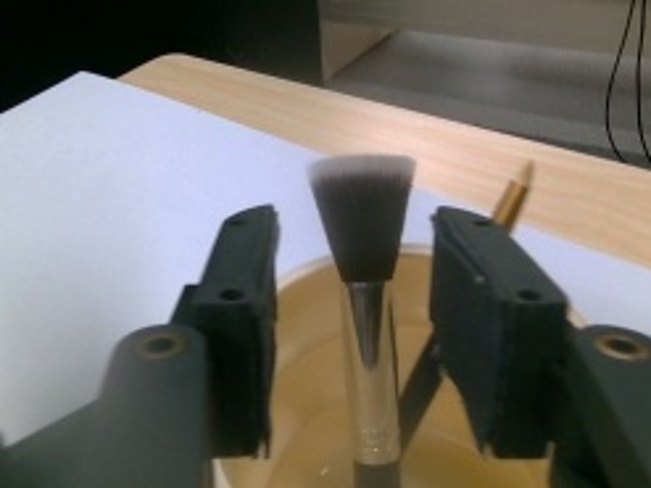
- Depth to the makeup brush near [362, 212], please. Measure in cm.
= 11.4
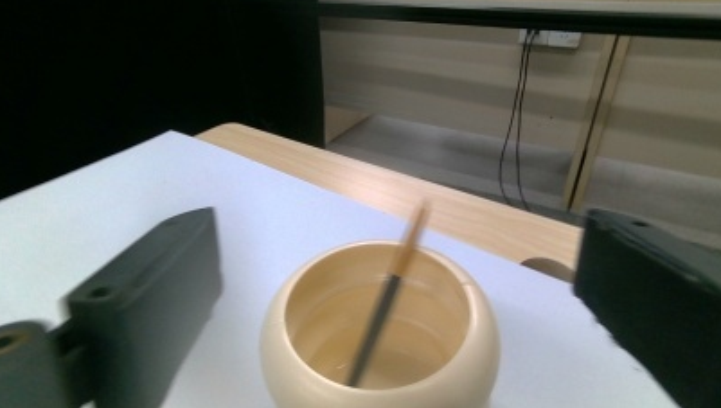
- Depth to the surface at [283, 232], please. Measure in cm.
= 37.3
